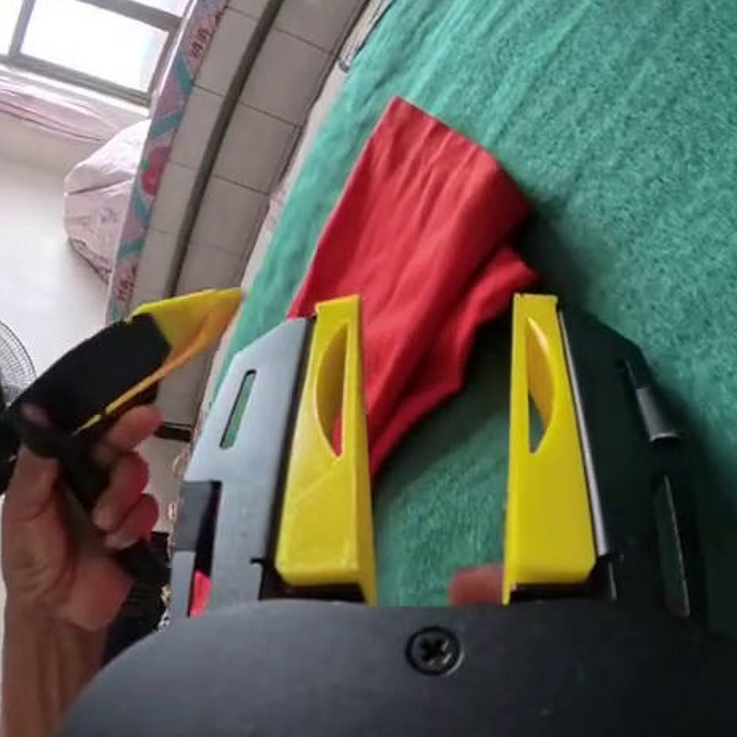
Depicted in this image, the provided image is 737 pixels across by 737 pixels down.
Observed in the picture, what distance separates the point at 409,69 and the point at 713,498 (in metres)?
0.477

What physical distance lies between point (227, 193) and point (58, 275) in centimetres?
202.4

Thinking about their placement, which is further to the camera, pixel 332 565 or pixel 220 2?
pixel 220 2

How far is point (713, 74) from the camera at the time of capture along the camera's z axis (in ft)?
0.385

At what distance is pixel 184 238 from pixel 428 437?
5.413ft

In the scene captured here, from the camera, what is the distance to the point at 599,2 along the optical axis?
0.576 ft

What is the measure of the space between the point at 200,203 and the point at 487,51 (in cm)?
150.9

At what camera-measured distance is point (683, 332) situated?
0.127m

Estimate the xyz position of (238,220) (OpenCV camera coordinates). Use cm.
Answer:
(-50.8, -54.2, 162.7)

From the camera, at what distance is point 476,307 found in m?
0.204

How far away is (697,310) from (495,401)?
0.103 metres

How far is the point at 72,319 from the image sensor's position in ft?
8.464

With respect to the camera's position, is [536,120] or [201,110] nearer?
[536,120]

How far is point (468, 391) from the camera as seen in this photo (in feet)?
0.736

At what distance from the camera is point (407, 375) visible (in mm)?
239

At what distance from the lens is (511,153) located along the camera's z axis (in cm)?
22.9

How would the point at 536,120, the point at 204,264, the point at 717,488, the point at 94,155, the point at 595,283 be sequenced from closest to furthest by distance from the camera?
the point at 717,488 → the point at 595,283 → the point at 536,120 → the point at 204,264 → the point at 94,155

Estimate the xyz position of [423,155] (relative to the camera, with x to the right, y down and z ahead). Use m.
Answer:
(0.036, -0.151, 0.295)

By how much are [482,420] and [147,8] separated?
428.6 centimetres

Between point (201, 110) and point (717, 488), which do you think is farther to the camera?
point (201, 110)

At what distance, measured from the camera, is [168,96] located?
1257 mm

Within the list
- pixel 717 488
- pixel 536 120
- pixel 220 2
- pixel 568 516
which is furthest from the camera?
pixel 220 2

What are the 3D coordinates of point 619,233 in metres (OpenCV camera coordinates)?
(0.102, -0.054, 0.158)
